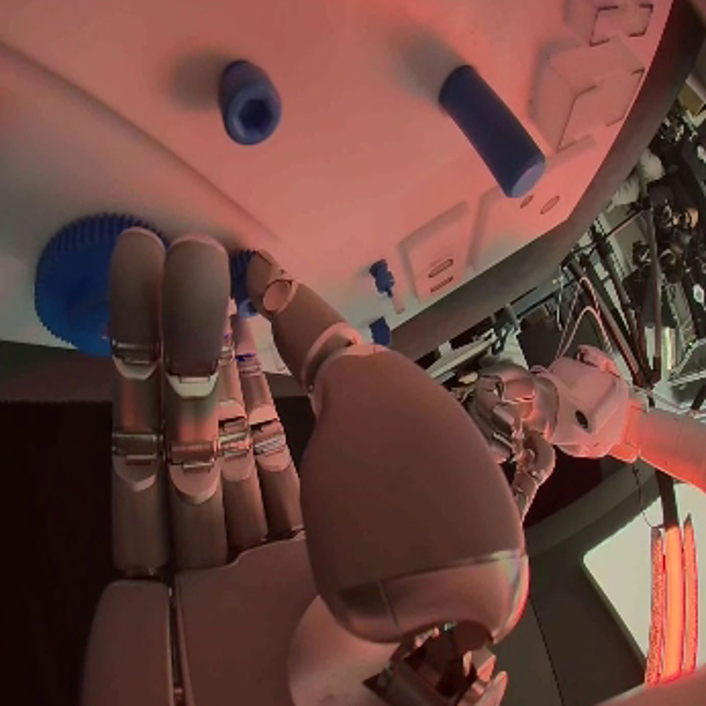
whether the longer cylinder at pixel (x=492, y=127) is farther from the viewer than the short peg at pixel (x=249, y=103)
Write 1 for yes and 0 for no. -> 1
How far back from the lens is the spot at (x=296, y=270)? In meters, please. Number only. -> 0.157
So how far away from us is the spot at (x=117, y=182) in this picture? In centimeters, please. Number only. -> 6.1
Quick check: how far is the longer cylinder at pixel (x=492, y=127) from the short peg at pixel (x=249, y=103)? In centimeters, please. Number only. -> 7.2
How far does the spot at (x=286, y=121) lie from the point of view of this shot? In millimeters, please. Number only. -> 73
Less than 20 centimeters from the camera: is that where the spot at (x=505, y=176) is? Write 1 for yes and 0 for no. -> 1
